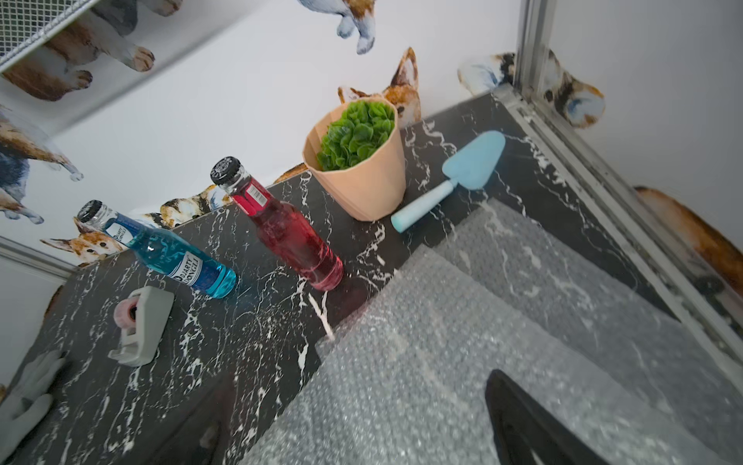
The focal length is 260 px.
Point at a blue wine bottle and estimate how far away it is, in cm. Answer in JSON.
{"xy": [161, 249], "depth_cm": 35.2}
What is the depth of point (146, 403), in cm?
39.8
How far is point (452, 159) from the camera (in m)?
0.399
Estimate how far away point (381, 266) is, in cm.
36.9
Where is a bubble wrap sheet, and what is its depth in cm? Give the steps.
Position in the image: (584, 307)
Edge pixels: (587, 358), (634, 292)
Size in pixels = sqrt((634 - 587)^2 + (358 - 292)^2) = 81 px
Real size ≈ 7.7 cm
Depth = focal length * real size / size in pixels = 260 * 7.7 / 81 = 24.7 cm
